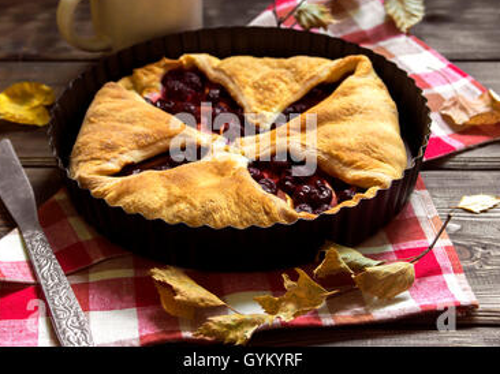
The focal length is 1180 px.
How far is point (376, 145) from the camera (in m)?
0.804
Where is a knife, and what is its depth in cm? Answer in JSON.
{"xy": [40, 246], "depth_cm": 78.6}
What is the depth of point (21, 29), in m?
1.057
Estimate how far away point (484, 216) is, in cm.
82.0
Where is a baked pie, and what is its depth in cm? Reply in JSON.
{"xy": [239, 138], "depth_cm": 83.4}
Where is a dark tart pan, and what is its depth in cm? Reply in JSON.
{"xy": [234, 238], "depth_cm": 74.1}
